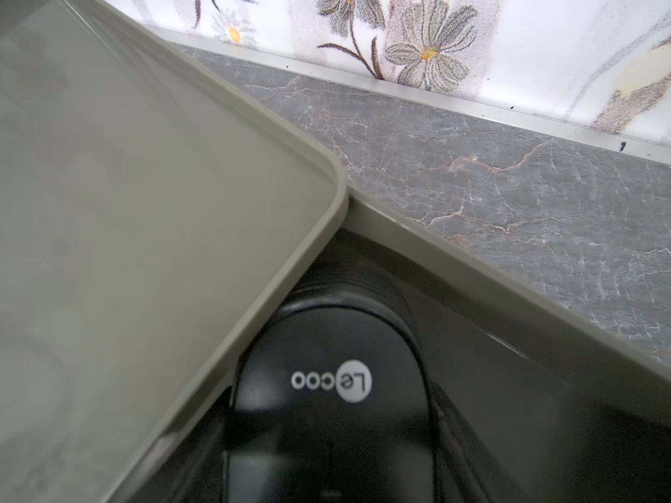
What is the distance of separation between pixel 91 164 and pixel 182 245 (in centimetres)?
5.1

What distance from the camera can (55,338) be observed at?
85 mm

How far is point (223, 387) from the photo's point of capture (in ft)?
0.248

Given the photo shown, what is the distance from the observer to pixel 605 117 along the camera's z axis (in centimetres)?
32.2

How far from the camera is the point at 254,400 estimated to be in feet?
0.232

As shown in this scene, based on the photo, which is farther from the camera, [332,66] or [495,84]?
[332,66]

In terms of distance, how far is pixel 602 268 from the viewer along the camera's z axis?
0.276 m

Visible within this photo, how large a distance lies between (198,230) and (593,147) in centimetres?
40.5

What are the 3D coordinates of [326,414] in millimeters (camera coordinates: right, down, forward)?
(-2, 38, 71)

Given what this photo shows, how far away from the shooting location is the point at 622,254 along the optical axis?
27.8 cm

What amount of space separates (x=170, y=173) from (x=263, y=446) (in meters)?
0.086

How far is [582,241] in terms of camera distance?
284 millimetres

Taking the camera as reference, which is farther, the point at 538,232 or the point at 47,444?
the point at 538,232

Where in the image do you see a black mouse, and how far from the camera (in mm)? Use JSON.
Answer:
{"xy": [331, 392], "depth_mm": 72}

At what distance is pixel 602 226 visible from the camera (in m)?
0.287

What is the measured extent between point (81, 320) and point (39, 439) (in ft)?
0.103

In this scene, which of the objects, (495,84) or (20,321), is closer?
(20,321)

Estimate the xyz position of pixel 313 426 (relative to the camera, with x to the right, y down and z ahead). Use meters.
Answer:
(-0.005, 0.040, 0.071)
